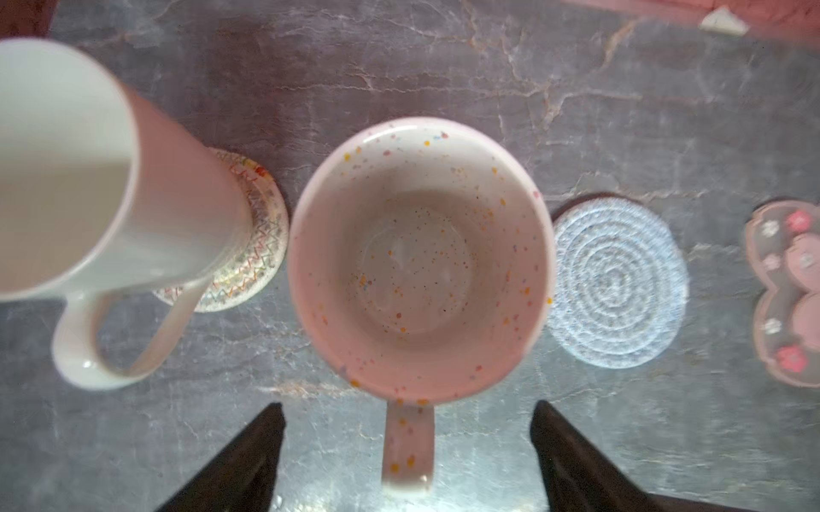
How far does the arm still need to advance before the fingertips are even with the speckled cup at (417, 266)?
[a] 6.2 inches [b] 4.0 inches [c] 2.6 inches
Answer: b
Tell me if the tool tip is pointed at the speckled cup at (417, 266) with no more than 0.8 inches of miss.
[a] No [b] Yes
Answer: b
